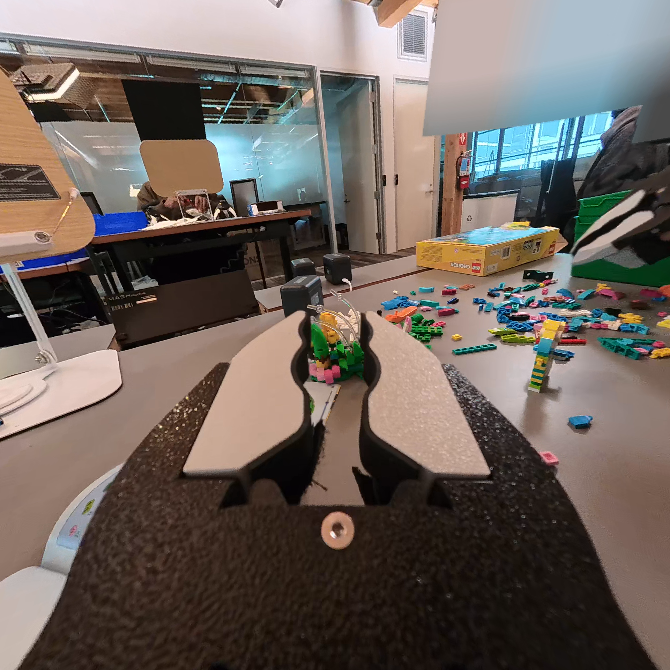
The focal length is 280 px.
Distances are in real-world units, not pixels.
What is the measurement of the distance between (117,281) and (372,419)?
345.1 centimetres

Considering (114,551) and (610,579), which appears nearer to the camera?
(114,551)

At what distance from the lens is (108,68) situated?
2773 millimetres

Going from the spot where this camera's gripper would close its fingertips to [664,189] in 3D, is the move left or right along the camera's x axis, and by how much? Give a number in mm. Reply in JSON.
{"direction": "right", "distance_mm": 361}

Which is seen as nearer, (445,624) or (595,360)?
(445,624)

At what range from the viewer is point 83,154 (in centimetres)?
277.6

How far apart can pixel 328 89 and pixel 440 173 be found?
2257mm

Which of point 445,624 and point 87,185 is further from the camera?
point 87,185

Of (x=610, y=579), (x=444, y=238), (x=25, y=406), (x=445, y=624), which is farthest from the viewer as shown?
(x=444, y=238)

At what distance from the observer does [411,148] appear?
177.30 inches

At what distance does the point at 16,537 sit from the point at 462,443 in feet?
0.883

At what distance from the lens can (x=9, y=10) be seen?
7.427ft

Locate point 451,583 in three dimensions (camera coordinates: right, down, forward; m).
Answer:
(0.018, 0.038, 0.043)

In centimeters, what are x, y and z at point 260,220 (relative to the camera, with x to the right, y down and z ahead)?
(-42.8, -65.3, 160.7)

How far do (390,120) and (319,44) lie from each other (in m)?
1.308

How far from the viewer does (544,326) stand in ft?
0.783

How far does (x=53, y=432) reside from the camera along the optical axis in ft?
0.864

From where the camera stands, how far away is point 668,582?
12.3cm

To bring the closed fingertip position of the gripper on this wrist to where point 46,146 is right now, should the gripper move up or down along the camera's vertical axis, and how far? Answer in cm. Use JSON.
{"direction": "up", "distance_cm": 22.3}

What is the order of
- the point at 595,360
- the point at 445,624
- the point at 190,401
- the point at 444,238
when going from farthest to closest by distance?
1. the point at 444,238
2. the point at 595,360
3. the point at 190,401
4. the point at 445,624

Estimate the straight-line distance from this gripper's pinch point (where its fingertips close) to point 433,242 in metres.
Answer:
0.599

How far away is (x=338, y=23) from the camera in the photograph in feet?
11.183

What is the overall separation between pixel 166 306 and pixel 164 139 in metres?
1.237

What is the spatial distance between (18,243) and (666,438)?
1.914ft

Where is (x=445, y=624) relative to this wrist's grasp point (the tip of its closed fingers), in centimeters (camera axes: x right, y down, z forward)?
(1.5, 5.0, -10.4)

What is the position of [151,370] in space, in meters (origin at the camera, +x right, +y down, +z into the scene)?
(-0.232, 0.045, 0.356)

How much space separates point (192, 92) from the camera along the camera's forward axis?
3.986 ft
